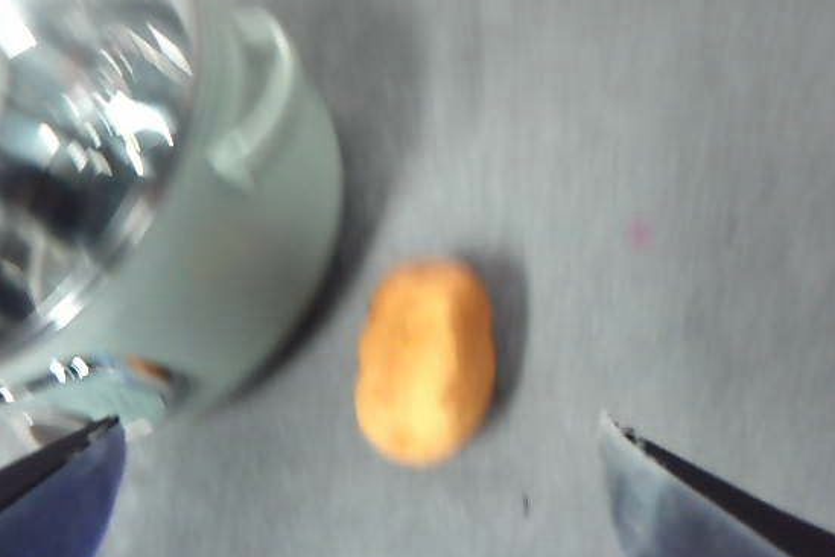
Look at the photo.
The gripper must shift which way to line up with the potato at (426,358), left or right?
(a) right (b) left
(a)
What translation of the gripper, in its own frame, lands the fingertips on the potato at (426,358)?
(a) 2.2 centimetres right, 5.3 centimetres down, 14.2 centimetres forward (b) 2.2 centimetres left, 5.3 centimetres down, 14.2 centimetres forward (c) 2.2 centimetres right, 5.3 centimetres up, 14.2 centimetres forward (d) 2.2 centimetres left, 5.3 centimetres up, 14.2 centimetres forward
(a)
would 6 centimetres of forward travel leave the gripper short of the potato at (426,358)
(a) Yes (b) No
(a)
